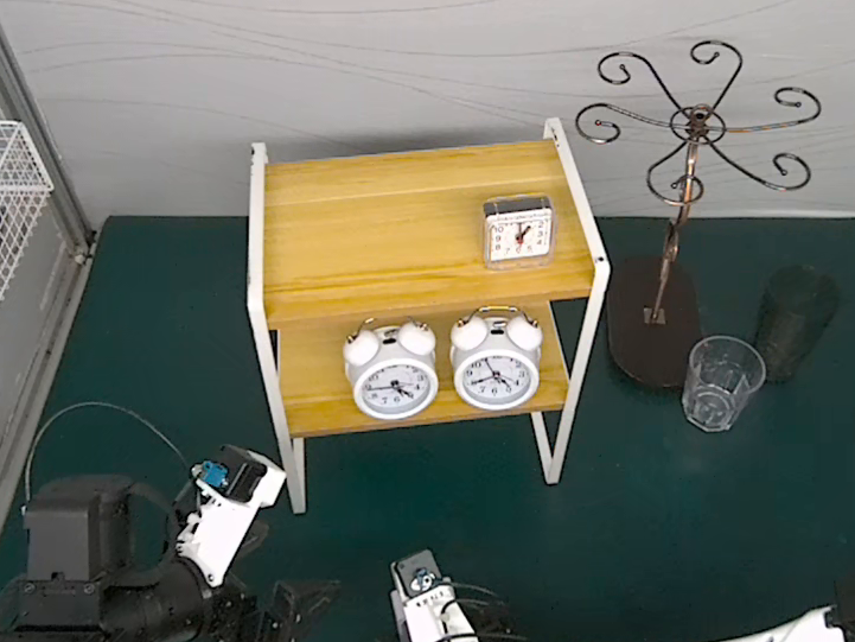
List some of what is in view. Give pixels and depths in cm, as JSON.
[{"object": "clear drinking glass", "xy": [720, 372], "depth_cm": 103.7}, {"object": "copper wire cup stand", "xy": [653, 300], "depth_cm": 109.2}, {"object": "dark tinted glass", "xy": [797, 304], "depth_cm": 98.5}]
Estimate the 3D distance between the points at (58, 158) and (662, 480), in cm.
87.7
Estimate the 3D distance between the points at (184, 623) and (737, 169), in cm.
63.3
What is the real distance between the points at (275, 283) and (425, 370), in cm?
16.1
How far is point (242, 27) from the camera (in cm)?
103.5
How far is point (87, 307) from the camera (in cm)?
114.7
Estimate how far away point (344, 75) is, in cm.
105.8
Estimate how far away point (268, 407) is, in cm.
79.3
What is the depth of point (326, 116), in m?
1.137
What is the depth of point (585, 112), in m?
0.884
